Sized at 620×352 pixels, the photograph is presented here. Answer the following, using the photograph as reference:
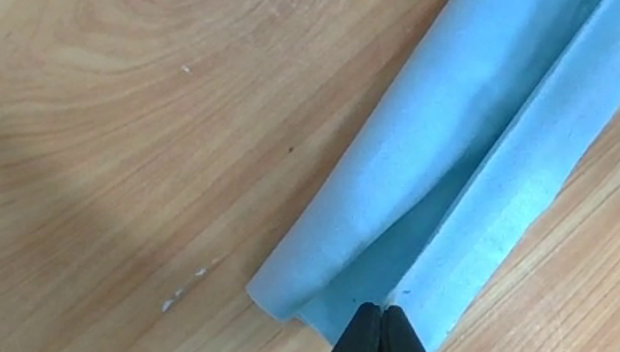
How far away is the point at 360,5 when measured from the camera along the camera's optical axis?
5.82 inches

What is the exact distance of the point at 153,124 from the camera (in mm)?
140

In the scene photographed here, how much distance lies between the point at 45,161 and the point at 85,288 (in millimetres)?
27

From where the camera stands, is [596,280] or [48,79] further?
[596,280]

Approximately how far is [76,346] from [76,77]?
5.5 cm

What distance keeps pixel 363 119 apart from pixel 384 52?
0.015 meters

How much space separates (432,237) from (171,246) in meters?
0.060

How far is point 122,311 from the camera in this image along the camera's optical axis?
0.484 feet

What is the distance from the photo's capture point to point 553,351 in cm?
19.6

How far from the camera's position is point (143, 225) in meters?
0.144

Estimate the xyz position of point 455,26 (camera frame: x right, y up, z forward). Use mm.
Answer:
(32, 32, 152)

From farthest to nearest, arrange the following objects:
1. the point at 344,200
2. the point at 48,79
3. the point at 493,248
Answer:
the point at 493,248
the point at 344,200
the point at 48,79

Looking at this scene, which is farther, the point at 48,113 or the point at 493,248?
the point at 493,248

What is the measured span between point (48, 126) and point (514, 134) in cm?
10.1

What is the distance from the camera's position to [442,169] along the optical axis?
16.0 cm

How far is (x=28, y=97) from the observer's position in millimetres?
131

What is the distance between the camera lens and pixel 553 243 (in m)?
0.184

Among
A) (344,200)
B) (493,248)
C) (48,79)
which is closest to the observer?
(48,79)

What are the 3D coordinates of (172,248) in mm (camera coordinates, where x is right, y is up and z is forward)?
(-28, -15, 148)

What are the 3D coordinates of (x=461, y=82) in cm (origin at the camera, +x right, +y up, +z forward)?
(3.4, 2.1, 15.5)

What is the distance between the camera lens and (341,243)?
0.154 meters

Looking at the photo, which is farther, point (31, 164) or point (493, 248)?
point (493, 248)
